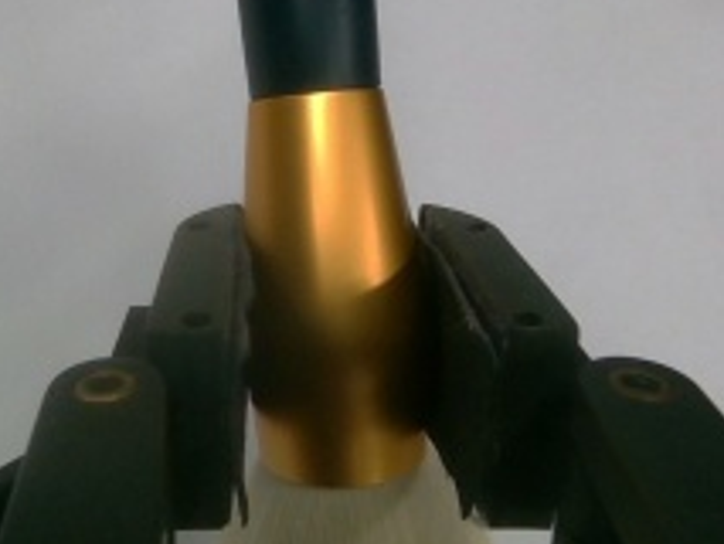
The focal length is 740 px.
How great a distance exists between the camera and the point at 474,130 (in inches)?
9.17

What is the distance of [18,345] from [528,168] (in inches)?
6.24

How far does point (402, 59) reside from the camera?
231 mm

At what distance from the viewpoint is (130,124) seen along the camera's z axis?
0.185 meters

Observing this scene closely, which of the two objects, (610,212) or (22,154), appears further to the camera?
(610,212)

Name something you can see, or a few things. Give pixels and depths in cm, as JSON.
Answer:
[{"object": "makeup brush", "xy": [324, 273], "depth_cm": 7.6}]

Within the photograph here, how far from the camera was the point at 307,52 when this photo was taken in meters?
0.072

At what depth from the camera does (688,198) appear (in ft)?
0.863

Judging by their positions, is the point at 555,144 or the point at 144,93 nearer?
the point at 144,93

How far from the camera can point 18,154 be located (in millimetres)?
169

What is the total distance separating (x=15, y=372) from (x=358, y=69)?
0.118 m

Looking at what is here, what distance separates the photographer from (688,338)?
0.792ft

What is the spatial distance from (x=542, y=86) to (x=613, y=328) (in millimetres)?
83

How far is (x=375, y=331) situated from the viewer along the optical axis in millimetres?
77

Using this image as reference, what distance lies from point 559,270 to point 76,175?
14.1 centimetres

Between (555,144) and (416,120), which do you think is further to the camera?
(555,144)

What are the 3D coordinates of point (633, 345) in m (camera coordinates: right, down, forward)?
(0.079, 0.021, 0.231)

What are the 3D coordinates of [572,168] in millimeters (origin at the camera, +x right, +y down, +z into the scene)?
(67, -34, 246)
